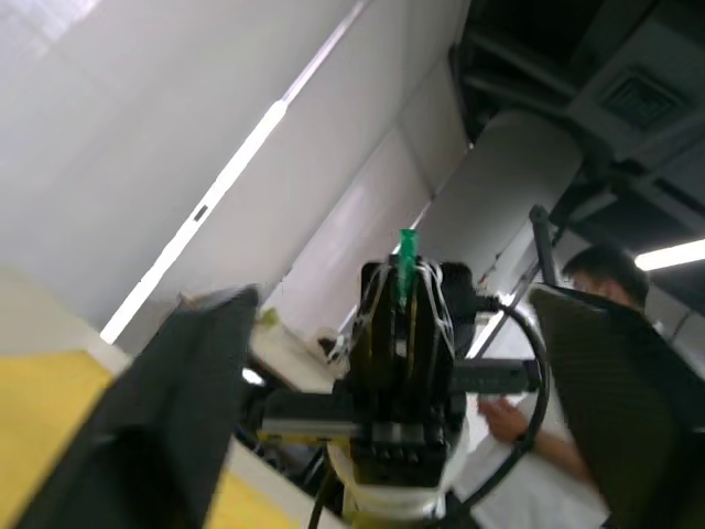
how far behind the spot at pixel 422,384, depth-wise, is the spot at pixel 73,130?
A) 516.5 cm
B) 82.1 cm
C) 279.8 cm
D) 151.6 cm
B
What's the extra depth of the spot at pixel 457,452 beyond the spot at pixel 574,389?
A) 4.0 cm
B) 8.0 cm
B
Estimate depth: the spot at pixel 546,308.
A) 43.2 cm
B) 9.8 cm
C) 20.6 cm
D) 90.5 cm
B
